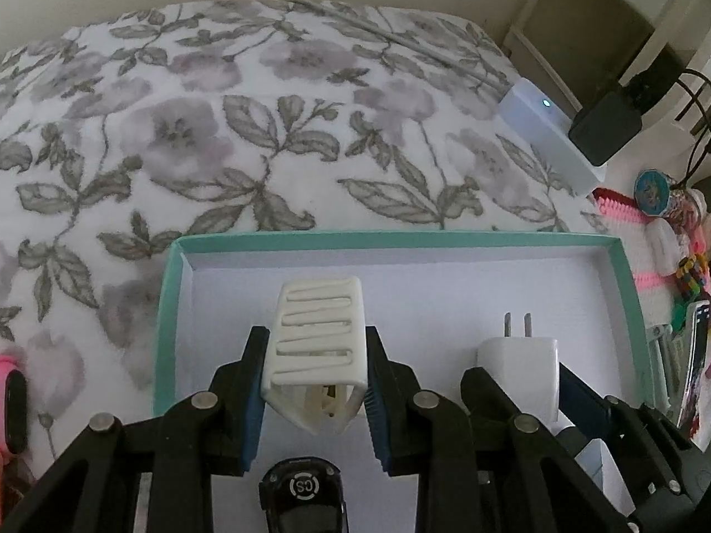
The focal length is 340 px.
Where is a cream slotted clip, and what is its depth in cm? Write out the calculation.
Pixel: (316, 353)
Edges: (265, 358), (366, 353)
Size in pixels = √((366 - 265)² + (358 - 353)²) = 101 px
True size ≈ 3.0 cm
Depth = focal length · true size / size in pixels = 340 · 3.0 / 101 = 10.1 cm
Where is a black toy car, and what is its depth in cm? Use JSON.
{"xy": [300, 493], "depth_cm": 10.9}
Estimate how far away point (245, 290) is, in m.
0.159
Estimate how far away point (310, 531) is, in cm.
9.6
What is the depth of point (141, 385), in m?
0.137
